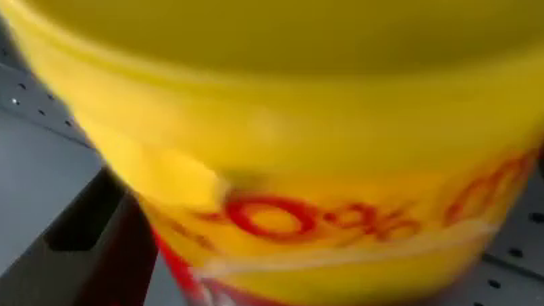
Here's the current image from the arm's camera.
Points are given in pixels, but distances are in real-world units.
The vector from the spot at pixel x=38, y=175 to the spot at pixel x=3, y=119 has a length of 6 centimeters.
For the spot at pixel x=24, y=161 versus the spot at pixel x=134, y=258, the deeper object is the spot at pixel x=24, y=161.
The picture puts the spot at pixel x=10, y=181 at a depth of 31 centimeters.
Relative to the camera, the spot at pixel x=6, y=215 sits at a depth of 30 centimeters.
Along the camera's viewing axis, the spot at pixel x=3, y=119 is 34 centimeters out.
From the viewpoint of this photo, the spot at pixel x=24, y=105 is 32 centimeters away.
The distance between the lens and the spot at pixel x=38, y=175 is 31 centimeters.
